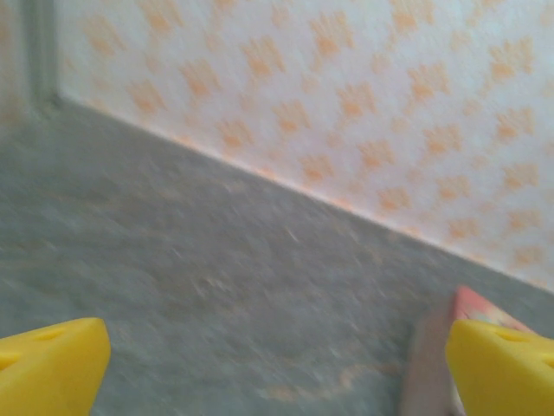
Input: Range to point column 517, row 254 in cm?
Output: About 62.0 cm.
Input: Where along the depth axis is point column 445, row 297, counting from the camera in cm?
Output: About 50.8 cm.
Input: does point column 122, row 309 exceed 80 cm in distance from the camera
Output: Nope.
Input: Which one's further back, point column 257, row 130 or point column 428, row 17?
Output: Point column 257, row 130.
